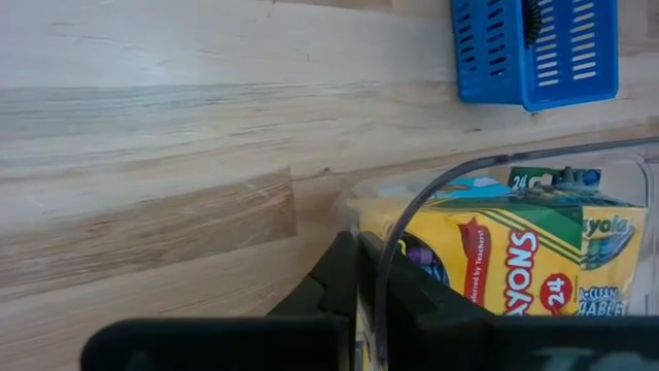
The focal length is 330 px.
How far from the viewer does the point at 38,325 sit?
143mm

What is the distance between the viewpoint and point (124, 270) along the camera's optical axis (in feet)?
0.514

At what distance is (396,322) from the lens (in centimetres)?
6.7

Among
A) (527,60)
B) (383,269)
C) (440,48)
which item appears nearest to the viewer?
(383,269)

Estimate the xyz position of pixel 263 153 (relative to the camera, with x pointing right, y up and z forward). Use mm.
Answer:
(-38, 20, 184)

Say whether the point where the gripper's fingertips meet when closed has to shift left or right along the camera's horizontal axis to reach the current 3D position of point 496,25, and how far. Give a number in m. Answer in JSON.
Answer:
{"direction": "right", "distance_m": 0.093}

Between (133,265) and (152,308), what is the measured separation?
0.079 ft

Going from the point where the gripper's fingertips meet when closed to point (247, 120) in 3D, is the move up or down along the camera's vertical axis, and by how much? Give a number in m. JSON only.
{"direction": "up", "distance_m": 0.056}

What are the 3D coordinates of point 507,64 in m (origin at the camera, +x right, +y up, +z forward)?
(0.107, 0.076, 0.202)

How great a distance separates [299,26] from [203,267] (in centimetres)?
14.2

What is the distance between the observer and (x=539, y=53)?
27.6cm

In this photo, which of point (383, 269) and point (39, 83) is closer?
point (383, 269)

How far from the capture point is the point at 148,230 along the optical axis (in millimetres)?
160

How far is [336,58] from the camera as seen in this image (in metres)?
0.201

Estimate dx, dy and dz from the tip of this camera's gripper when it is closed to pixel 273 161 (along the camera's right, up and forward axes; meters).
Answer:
(-0.043, 0.034, 0.078)

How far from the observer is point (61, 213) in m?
0.144

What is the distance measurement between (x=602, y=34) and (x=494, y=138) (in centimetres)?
10.2

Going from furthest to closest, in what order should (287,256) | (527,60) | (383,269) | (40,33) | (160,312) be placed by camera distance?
(527,60) > (287,256) > (160,312) > (40,33) > (383,269)

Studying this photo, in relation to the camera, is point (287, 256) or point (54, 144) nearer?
point (54, 144)

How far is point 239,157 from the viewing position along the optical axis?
178mm

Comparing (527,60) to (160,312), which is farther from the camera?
(527,60)

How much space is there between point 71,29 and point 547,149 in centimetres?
35.4

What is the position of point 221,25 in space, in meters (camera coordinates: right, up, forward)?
(-0.056, 0.083, 0.169)

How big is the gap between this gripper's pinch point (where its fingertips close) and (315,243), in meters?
0.097

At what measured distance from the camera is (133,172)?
0.156 m

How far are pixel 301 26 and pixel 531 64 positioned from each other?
8.26 inches

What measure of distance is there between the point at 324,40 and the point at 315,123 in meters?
0.049
